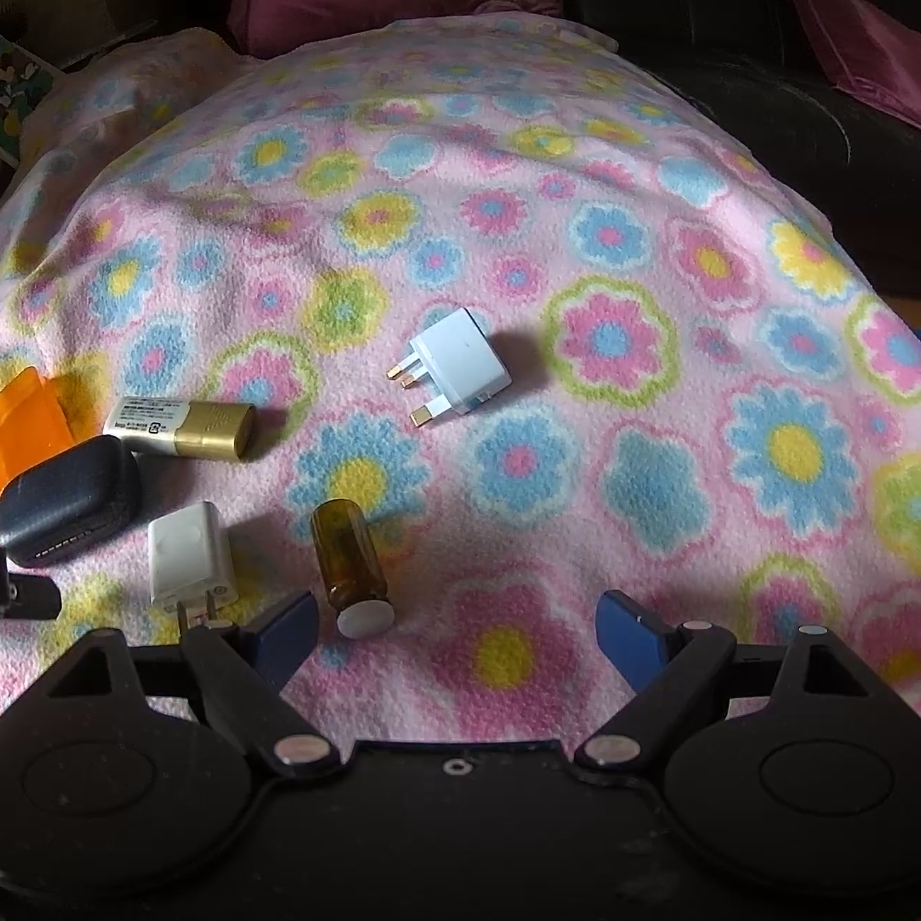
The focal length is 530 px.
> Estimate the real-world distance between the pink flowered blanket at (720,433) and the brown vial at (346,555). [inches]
around 6.3 in
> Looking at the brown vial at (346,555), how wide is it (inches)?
around 0.8 in
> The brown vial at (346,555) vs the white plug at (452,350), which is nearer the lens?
the brown vial
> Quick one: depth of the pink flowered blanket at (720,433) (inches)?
around 8.2 in
